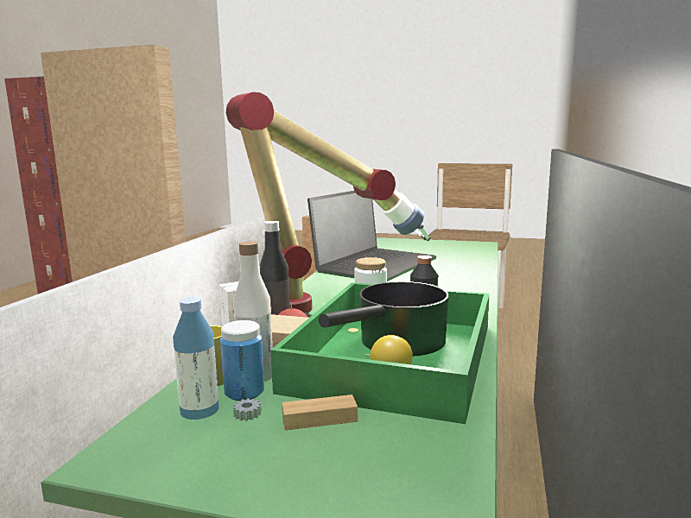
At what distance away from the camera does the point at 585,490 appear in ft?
3.145

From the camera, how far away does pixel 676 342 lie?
1.737 ft

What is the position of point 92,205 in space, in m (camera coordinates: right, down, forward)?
(-1.188, -0.254, 2.496)

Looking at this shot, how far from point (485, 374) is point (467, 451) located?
9.30 inches

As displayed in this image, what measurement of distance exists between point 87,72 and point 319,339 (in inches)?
78.39

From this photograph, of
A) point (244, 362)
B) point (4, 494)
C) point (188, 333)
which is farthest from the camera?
point (4, 494)

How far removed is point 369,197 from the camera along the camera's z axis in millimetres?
1310

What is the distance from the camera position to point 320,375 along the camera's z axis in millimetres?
805

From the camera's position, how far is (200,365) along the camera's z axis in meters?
0.754

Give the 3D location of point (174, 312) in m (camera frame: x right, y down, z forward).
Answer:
(-0.473, 0.147, 1.465)

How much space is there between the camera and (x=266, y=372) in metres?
0.882

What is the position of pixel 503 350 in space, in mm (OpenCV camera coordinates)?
(757, 442, 2550)

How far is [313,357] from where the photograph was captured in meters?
0.802

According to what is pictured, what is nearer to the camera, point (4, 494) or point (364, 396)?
point (364, 396)

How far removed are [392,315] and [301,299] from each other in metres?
0.317

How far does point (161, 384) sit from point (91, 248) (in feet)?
4.591

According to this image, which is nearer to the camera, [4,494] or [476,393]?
[476,393]

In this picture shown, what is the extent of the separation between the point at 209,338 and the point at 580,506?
76.1cm

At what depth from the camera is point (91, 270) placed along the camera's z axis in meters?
2.585

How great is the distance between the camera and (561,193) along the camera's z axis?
1528 mm

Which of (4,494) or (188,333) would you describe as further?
(4,494)

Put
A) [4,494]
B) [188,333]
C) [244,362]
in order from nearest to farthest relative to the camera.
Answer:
1. [188,333]
2. [244,362]
3. [4,494]

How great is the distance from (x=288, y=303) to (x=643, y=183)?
2.205ft
